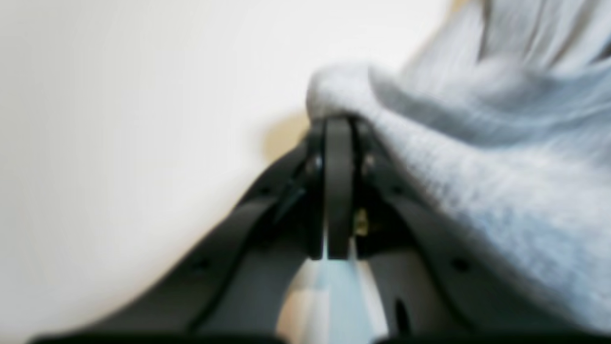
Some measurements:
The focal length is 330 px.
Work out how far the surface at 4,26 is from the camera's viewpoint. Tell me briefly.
19cm from the camera.
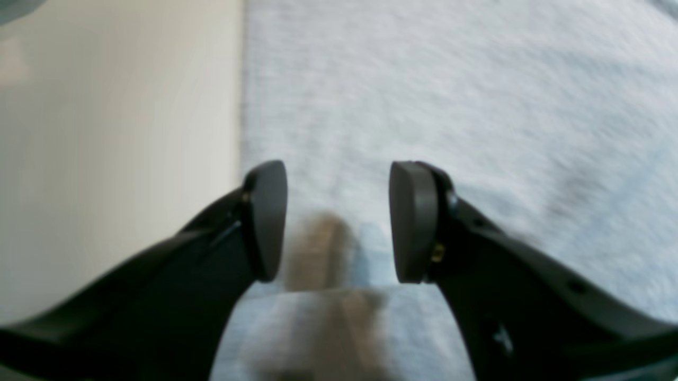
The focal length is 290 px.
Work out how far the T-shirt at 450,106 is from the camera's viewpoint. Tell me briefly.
17cm from the camera.
